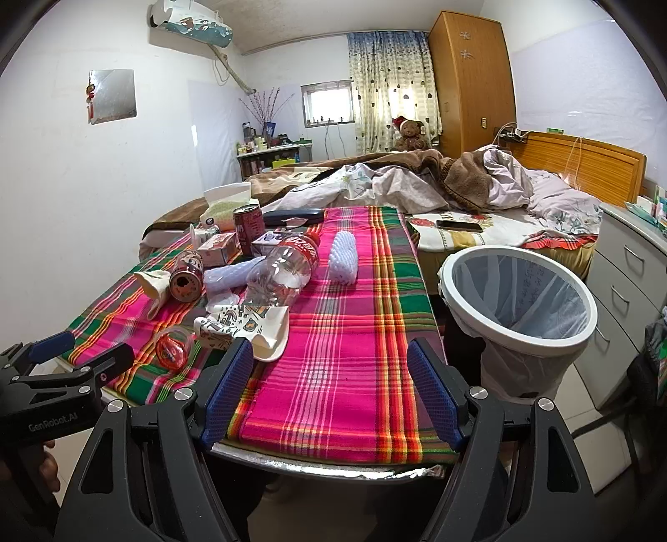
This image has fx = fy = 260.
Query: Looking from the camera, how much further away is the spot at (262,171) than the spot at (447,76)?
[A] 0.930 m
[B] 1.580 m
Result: [A] 0.930 m
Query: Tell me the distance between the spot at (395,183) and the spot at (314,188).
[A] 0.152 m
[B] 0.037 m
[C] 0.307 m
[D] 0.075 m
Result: [C] 0.307 m
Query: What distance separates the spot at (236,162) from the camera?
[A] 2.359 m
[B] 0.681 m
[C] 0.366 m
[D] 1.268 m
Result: [A] 2.359 m
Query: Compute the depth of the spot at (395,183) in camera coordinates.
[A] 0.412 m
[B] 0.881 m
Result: [B] 0.881 m
